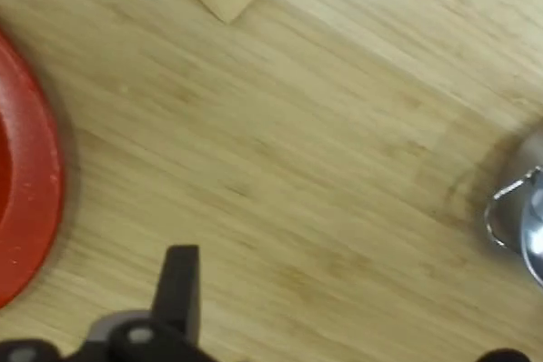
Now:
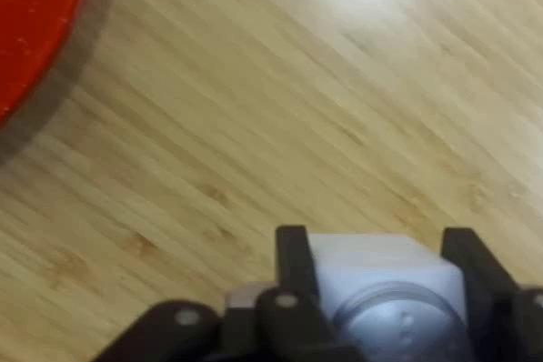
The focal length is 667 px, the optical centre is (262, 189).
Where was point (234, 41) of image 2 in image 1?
[160, 203]
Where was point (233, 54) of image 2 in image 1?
[161, 210]
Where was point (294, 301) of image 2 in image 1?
on the gripper
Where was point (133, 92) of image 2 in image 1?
[105, 239]
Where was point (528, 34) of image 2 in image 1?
[350, 169]
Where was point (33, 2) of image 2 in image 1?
[35, 209]
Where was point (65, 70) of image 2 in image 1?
[62, 234]
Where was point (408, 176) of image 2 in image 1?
[288, 262]
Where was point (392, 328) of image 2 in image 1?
out of view
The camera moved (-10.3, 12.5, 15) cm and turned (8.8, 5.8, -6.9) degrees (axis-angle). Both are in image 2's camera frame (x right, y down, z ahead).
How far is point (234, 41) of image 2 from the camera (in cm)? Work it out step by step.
Match in image 1: (160, 203)
Lens distortion: small
With the camera's turn undone = (160, 203) rotated by (-8.8, -5.8, 6.9) degrees = (80, 291)
Shift in y = 291 - 41 = 250 px
Pixels from centre = 291 - 189 = 102 px
Depth = (focal length * move down - pixels from centre * move ahead) / shift = (667 * 12.5 - 102 * 15) / 250 = (8337.5 - 1530) / 250 = 6807.5 / 250 = 27.2 cm
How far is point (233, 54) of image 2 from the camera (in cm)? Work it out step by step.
Match in image 1: (161, 210)
Lens distortion: small
With the camera's turn undone = (161, 210) rotated by (-8.8, -5.8, 6.9) degrees = (80, 298)
Shift in y = 298 - 54 = 244 px
Pixels from centre = 298 - 189 = 109 px
Depth = (focal length * move down - pixels from centre * move ahead) / shift = (667 * 12.5 - 109 * 15) / 244 = (8337.5 - 1635) / 244 = 6702.5 / 244 = 27.5 cm
